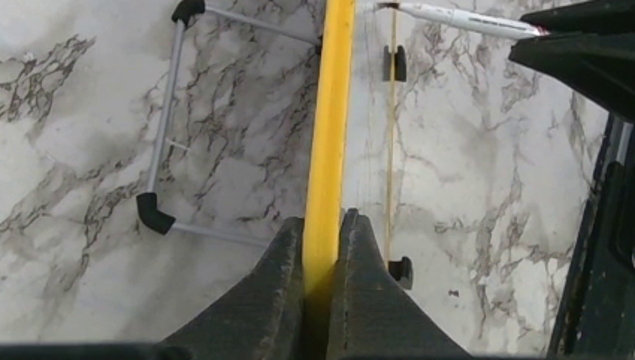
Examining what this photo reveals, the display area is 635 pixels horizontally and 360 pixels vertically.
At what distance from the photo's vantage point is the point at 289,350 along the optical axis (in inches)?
3.10

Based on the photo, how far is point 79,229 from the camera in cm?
33.5

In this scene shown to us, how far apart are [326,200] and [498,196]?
16.48 inches

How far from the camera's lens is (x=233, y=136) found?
0.401m

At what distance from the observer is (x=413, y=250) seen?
17.48 inches

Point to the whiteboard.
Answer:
[338, 8]

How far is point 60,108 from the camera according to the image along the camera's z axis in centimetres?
35.2

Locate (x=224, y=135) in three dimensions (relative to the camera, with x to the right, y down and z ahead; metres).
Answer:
(-0.056, -0.028, 0.398)

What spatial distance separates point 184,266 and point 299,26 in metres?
0.200

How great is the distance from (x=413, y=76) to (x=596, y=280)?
22.7 cm

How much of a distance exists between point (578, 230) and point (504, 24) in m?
0.278

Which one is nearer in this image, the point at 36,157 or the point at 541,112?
the point at 36,157

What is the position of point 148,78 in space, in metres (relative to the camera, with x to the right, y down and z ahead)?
(-0.099, -0.060, 0.385)

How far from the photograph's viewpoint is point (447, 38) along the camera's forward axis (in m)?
0.549

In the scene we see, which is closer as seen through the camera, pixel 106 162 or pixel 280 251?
pixel 280 251

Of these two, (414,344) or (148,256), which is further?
(148,256)

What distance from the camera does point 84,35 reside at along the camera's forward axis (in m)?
0.374

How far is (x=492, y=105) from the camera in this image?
0.548 meters
